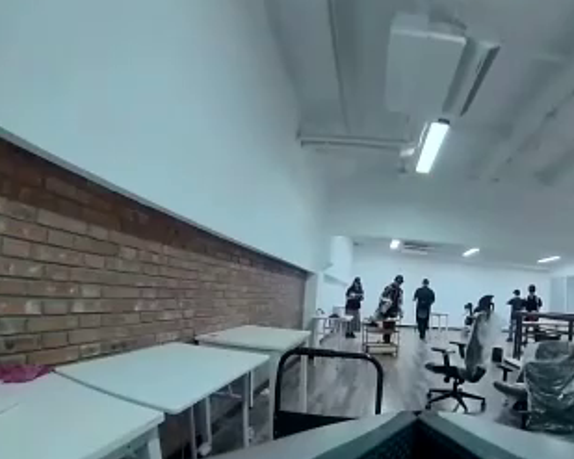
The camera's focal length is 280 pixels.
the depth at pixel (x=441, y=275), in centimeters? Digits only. 435.7
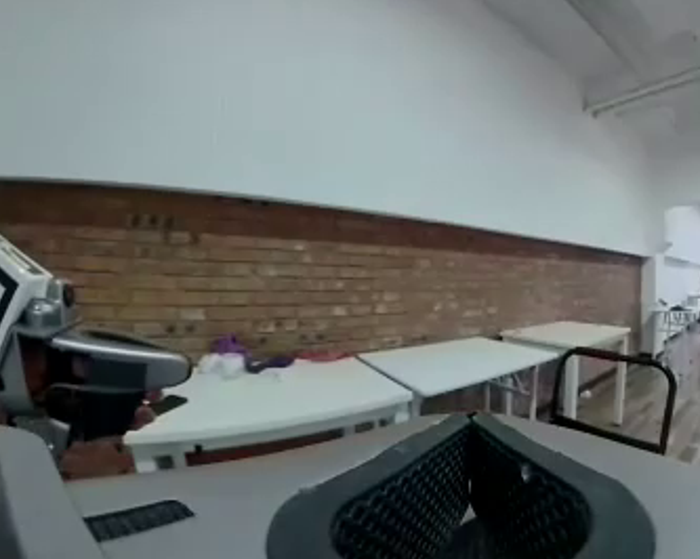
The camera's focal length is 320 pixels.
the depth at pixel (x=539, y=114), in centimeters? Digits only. 186.3
